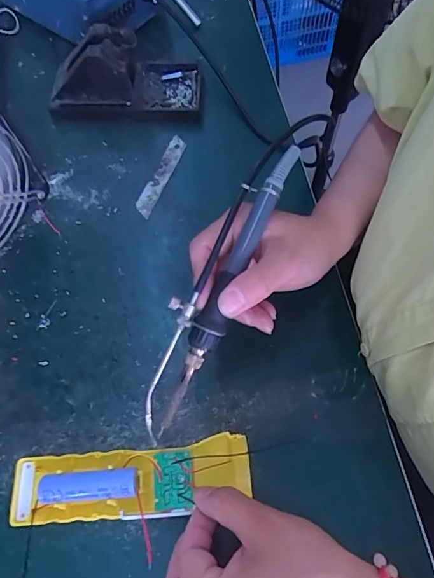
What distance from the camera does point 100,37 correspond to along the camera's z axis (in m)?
0.388

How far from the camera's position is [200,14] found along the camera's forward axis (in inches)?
20.05

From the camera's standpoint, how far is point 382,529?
286 mm

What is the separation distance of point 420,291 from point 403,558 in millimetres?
183

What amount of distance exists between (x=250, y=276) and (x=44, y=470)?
0.203 metres

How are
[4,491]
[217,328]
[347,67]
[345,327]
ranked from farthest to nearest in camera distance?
1. [347,67]
2. [345,327]
3. [4,491]
4. [217,328]

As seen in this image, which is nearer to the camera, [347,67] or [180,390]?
[180,390]

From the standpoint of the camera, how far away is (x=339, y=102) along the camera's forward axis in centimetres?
76.6

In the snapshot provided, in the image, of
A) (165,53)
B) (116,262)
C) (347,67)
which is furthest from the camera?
(347,67)

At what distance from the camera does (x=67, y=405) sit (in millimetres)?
323

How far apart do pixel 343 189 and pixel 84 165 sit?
0.848 feet

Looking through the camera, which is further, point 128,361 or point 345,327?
point 345,327

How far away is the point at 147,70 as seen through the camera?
454 mm

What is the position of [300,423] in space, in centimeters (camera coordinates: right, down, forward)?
(6.4, 10.3, 31.4)

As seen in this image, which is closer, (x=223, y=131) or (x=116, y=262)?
(x=116, y=262)

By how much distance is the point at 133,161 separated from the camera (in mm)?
418

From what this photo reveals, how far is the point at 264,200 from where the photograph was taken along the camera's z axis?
267 millimetres

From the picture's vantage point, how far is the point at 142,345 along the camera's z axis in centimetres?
34.4

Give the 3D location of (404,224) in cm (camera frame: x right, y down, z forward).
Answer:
(12.0, -4.1, 26.0)

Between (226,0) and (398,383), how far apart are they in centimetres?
51.9

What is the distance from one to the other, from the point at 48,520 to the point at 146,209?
263 mm

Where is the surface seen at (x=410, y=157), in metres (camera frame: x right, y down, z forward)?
(0.121, -0.083, 0.254)

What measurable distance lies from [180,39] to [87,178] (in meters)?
0.215
